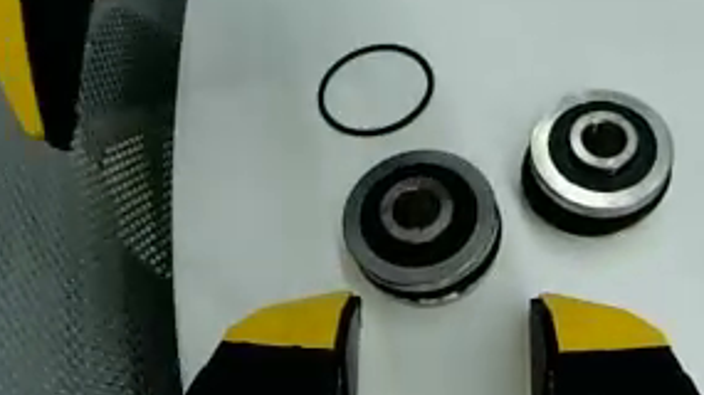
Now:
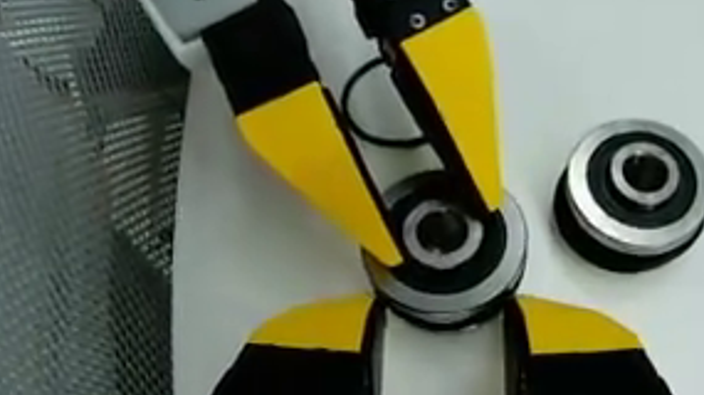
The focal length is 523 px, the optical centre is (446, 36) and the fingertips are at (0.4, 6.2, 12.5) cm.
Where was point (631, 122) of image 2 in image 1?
[589, 92]
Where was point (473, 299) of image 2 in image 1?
[451, 268]
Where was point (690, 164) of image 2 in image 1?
[649, 128]
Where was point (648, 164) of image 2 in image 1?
[606, 131]
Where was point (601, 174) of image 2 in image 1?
[562, 143]
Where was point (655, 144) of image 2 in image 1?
[614, 112]
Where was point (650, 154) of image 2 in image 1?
[609, 121]
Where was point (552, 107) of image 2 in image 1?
[508, 83]
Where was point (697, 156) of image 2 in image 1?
[656, 120]
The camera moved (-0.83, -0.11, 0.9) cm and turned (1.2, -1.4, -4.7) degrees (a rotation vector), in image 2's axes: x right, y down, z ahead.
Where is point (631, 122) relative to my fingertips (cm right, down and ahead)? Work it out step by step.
Same point in image 1: (589, 92)
Lens distortion: too large to triangulate
Depth: about 14.5 cm
Right of the camera: about 5.4 cm
Down from the camera: about 2.5 cm
From the fingertips = (right, down, depth) - fingertips = (5.4, 2.5, 14.5) - (0.4, 6.2, 12.5) = (5.0, -3.7, 2.0) cm
Would closing now pinch that exact spot? no
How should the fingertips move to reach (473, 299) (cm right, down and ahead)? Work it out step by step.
Same point in image 1: (451, 268)
Lens distortion: too large to triangulate
Depth: about 11.1 cm
Right of the camera: about 0.6 cm
Down from the camera: about 6.1 cm
From the fingertips = (right, down, depth) - fingertips = (0.6, 6.1, 11.1) - (0.4, 6.2, 12.5) = (0.2, -0.1, -1.4) cm
Would closing now pinch that exact spot? yes
